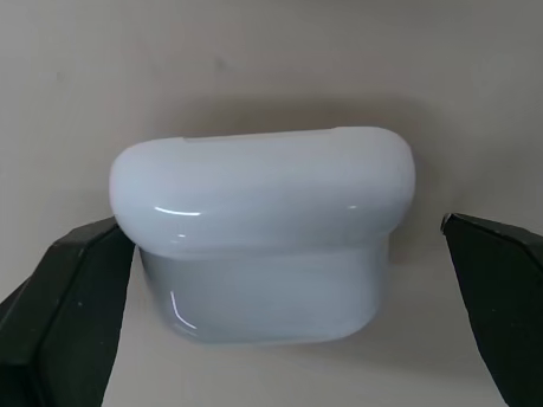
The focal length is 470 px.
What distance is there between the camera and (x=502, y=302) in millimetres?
81

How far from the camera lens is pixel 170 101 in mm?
90

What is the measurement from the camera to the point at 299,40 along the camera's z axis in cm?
8.5

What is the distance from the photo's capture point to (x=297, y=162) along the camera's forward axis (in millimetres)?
74

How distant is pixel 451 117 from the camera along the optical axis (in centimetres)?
9.1

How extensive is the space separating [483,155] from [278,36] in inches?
1.87

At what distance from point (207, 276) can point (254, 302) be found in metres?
0.01

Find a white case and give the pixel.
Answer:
[262,233]

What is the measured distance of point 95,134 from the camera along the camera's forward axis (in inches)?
3.62

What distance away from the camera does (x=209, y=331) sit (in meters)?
0.09

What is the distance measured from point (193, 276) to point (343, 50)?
0.166ft

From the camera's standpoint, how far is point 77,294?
0.221 feet

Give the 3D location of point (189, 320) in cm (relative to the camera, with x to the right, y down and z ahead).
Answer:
(-1.6, 2.3, 9.2)

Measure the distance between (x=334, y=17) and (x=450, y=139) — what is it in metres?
0.03

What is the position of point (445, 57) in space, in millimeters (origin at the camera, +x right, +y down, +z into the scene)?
(32, -27, 87)
